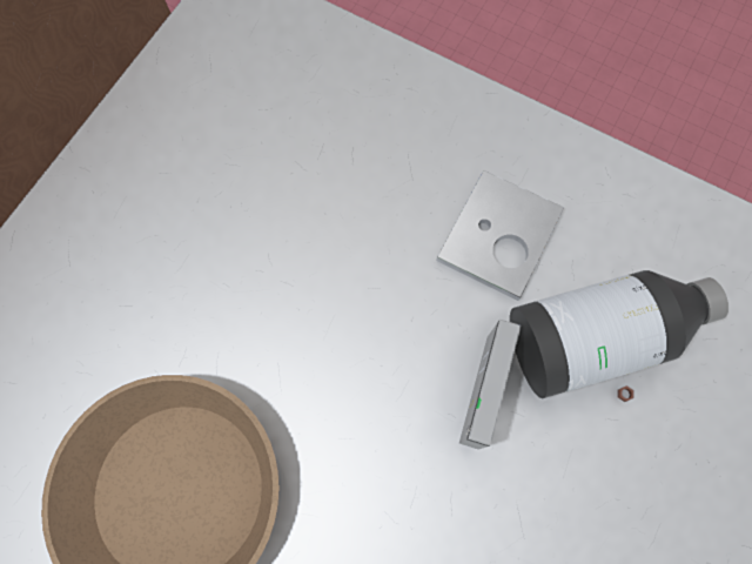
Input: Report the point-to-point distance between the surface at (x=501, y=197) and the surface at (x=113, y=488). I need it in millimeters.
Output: 345 millimeters
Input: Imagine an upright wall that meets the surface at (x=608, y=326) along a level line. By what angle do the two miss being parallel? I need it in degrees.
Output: 87 degrees
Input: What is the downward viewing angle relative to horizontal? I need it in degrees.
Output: 73 degrees
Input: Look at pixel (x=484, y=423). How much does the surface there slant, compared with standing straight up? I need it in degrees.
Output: 90 degrees
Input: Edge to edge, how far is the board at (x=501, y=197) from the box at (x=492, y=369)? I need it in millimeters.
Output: 33 millimeters
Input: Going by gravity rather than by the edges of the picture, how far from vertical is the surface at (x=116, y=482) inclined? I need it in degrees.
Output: 90 degrees
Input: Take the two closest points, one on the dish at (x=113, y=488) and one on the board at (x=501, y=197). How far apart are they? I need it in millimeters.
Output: 172 millimeters
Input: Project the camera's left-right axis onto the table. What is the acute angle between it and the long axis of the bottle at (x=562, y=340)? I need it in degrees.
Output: 16 degrees
